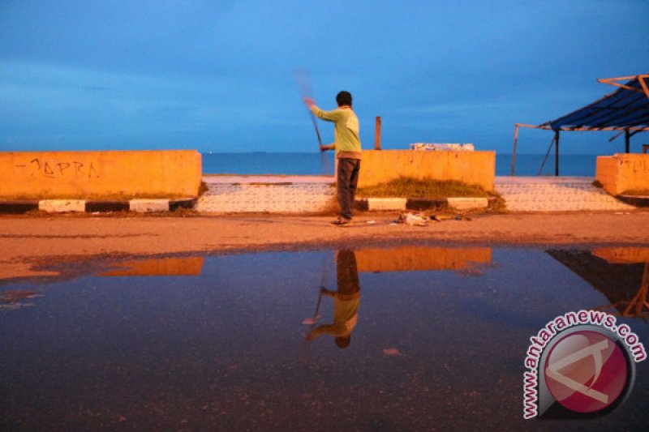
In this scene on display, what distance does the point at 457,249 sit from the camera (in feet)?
20.9

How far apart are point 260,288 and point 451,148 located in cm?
998

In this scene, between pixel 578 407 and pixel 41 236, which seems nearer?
pixel 578 407

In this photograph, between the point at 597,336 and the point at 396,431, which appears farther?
the point at 597,336

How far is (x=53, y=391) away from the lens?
8.61 feet

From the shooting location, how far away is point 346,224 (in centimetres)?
843

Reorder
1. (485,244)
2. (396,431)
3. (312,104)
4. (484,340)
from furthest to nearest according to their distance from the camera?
1. (312,104)
2. (485,244)
3. (484,340)
4. (396,431)

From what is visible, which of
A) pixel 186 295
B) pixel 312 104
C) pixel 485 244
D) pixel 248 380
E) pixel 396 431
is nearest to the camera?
pixel 396 431

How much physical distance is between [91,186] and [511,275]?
872 cm

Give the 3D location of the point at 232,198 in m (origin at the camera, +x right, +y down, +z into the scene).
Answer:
(-1.84, -0.36, 11.35)

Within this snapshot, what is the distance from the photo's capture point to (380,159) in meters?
11.8

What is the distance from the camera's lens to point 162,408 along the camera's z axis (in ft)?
8.06

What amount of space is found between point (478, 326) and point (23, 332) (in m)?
2.79

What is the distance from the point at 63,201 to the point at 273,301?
7693mm

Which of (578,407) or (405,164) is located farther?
(405,164)

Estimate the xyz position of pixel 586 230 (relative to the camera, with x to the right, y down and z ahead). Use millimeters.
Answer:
(3653, 203, 7902)

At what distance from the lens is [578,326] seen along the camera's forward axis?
3.27 meters

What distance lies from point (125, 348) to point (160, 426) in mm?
1011

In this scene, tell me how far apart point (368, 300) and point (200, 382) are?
5.78 feet

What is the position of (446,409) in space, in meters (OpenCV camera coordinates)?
(0.53, 0.83, 2.44)

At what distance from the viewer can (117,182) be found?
11.1 meters

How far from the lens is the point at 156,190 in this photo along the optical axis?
11.2 metres

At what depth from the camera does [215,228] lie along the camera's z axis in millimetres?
8188
